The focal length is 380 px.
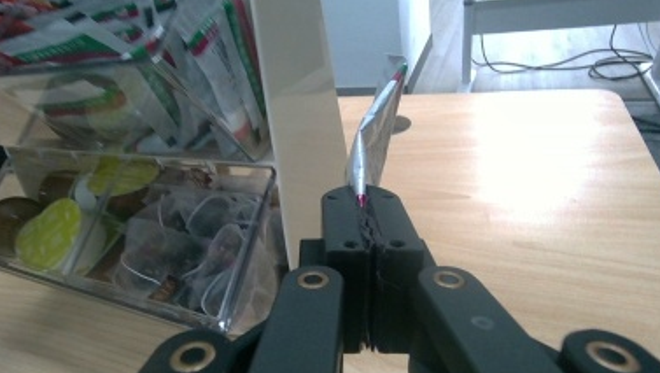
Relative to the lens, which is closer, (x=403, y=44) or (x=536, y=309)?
(x=536, y=309)

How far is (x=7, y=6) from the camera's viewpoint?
20.2 centimetres

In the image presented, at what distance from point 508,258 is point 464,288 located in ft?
0.807

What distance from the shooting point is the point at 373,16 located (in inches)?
71.78

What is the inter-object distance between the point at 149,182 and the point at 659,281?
36.4cm

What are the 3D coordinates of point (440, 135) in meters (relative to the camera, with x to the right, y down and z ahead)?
(0.126, -0.058, 0.437)

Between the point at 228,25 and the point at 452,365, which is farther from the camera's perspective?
the point at 228,25

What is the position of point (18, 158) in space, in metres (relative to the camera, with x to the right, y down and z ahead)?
(-0.263, -0.024, 0.316)

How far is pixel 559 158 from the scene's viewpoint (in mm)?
367

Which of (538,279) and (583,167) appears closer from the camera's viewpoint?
(538,279)

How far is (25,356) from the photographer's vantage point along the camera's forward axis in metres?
0.294

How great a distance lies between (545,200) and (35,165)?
17.33 inches

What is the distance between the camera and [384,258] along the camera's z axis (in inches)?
3.11

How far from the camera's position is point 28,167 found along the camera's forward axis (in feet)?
1.054

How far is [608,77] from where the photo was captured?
179.3 cm

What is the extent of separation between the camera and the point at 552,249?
285 millimetres

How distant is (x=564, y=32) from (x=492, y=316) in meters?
2.763

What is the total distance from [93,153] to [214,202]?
113 mm

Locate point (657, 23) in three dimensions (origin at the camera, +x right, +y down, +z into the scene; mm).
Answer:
(1709, -850, 2022)

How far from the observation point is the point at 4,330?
32.0 centimetres

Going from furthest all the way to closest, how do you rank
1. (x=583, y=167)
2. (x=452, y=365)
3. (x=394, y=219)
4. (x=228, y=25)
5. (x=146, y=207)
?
(x=583, y=167)
(x=146, y=207)
(x=228, y=25)
(x=394, y=219)
(x=452, y=365)

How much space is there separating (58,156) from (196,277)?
192 mm

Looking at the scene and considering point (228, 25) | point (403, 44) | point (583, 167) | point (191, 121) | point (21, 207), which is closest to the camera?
point (228, 25)
